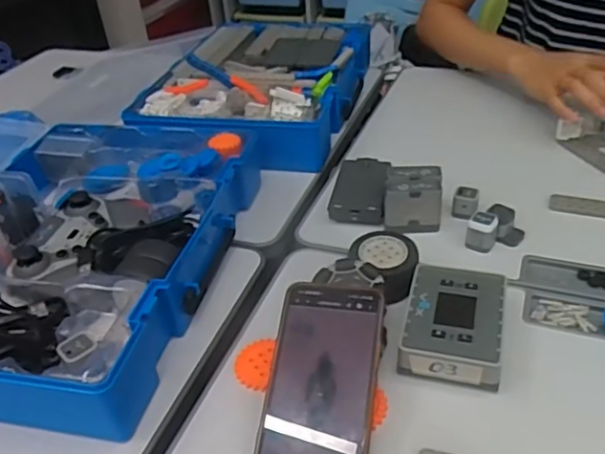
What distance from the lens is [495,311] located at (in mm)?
465

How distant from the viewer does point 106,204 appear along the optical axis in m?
0.599

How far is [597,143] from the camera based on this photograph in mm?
708

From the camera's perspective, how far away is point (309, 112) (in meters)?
0.716

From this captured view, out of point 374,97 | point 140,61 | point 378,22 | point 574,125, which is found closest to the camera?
point 574,125

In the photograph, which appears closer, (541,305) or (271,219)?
(541,305)

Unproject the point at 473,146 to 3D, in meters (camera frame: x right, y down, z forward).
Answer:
(0.207, -0.097, 0.714)

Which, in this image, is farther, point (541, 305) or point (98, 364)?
point (541, 305)

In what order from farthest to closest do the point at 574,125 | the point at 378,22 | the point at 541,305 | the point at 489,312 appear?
the point at 378,22, the point at 574,125, the point at 541,305, the point at 489,312

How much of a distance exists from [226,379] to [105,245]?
16.9 cm

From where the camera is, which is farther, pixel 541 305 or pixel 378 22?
pixel 378 22

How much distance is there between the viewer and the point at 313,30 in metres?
0.929

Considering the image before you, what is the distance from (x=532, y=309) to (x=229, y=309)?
26.5 centimetres

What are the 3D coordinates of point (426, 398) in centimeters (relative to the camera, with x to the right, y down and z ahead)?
(9.3, 12.9, 44.3)

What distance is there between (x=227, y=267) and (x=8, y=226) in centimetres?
20.7

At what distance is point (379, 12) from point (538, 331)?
1098 mm

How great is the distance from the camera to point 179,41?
102.8 centimetres

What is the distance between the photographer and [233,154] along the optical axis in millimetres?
626

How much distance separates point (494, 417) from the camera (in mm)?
428

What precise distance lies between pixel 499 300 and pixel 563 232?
16.1 centimetres

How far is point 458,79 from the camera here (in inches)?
33.83

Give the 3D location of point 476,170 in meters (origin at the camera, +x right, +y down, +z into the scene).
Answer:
(0.197, -0.064, 0.671)

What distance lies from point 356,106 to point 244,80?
172 mm
